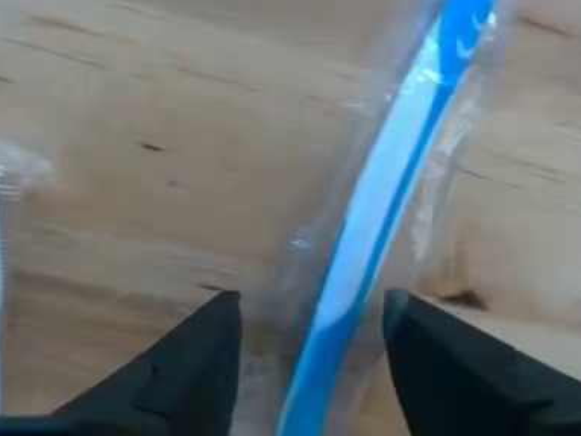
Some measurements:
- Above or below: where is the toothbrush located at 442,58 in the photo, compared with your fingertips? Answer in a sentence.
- In the photo, the toothbrush located at 442,58 is above the fingertips.
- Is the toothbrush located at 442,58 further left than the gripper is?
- no
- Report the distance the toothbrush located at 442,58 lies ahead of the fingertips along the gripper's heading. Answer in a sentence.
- The along-axis distance from the fingertips to the toothbrush located at 442,58 works out to 0.7cm.
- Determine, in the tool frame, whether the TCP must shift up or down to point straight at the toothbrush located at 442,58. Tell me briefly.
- Go up.
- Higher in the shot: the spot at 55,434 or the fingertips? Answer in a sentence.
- The fingertips are higher in the shot.
